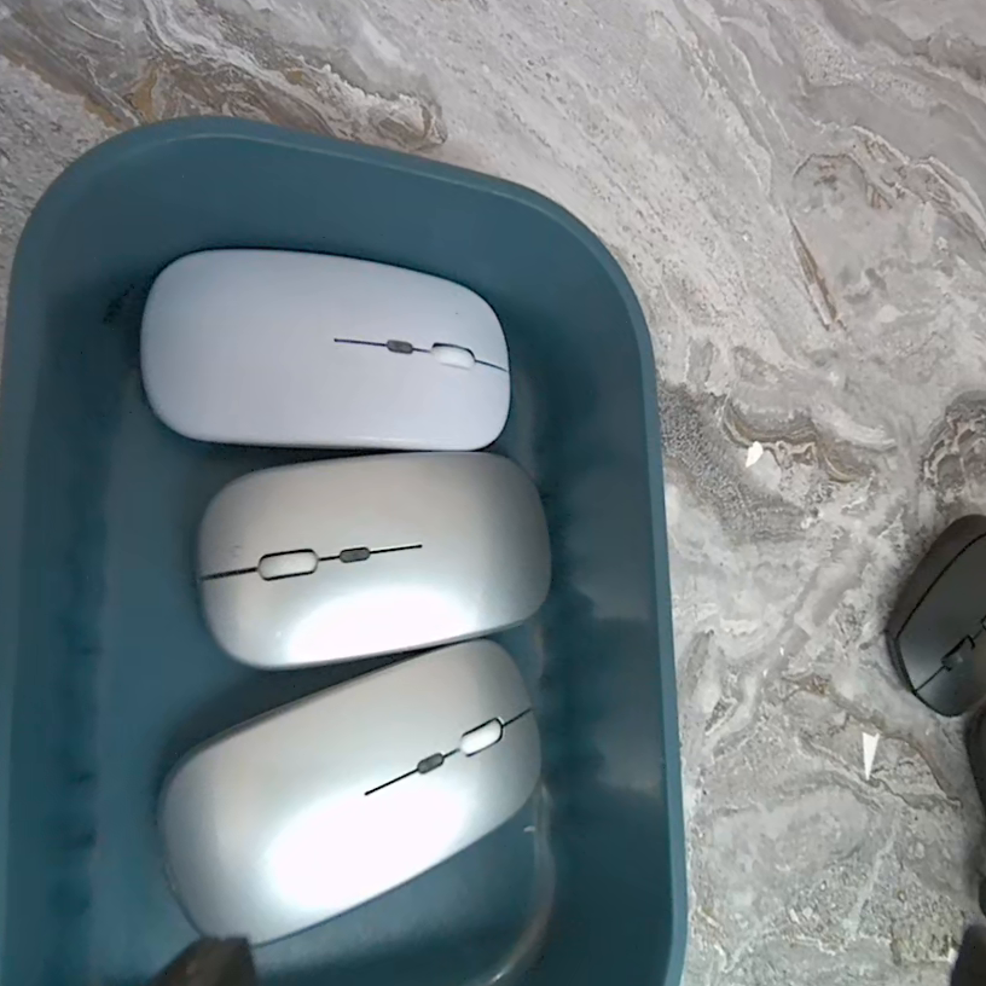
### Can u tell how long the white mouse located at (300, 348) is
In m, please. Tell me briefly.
It's about 0.109 m long.

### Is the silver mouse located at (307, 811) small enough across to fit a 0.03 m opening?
No.

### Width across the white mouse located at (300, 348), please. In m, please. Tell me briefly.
0.056 m wide.

